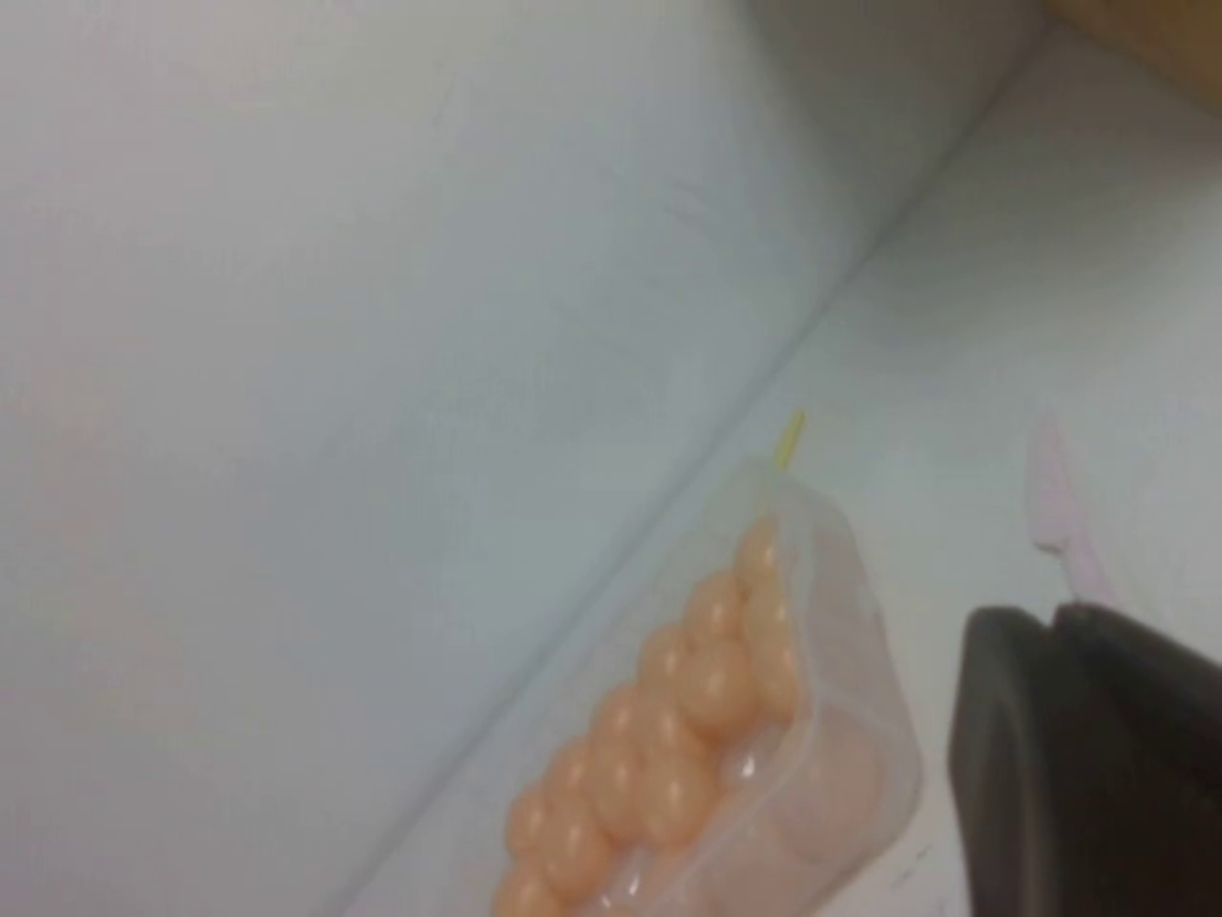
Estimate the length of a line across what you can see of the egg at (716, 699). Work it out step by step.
True size ~ 4.4 cm
Endpoints: (716, 640), (716, 736)
Size in the image = 736 - 640 = 96 px
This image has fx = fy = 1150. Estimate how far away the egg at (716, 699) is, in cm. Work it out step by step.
Depth = focal length * true size / size in the image = 1150 * 4.4 / 96 = 52.7 cm
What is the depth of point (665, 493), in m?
0.77
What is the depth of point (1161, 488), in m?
0.39
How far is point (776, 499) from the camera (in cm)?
57.3
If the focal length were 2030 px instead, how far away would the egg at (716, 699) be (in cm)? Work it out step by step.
Depth = focal length * true size / size in the image = 2030 * 4.4 / 96 = 93.0 cm
